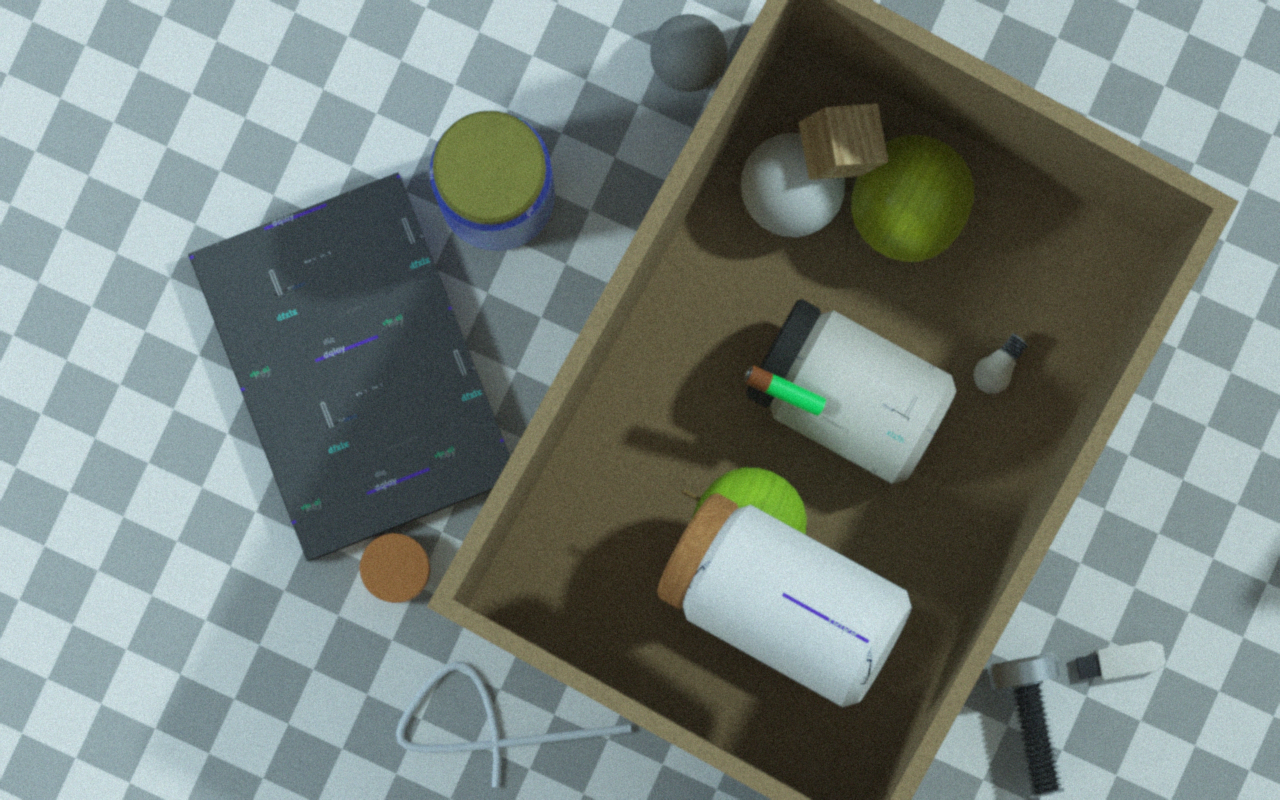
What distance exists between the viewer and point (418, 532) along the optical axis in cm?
206.2

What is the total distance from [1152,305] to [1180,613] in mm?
199

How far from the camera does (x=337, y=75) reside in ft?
6.827

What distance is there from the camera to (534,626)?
6.742ft

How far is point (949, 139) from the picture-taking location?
207.5cm

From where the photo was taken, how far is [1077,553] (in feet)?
6.761

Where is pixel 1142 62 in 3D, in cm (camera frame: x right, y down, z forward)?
(27.9, -18.7, 208.1)

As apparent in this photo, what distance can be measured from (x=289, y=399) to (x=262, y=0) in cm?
22.5

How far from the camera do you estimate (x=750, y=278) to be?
6.789 ft

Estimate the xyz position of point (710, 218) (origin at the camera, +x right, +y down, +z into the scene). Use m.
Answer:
(0.039, -0.100, 2.072)

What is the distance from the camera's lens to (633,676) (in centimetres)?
205.3

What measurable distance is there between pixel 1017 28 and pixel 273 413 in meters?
0.464

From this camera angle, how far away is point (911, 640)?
2054 millimetres

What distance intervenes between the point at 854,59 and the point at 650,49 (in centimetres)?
11.3
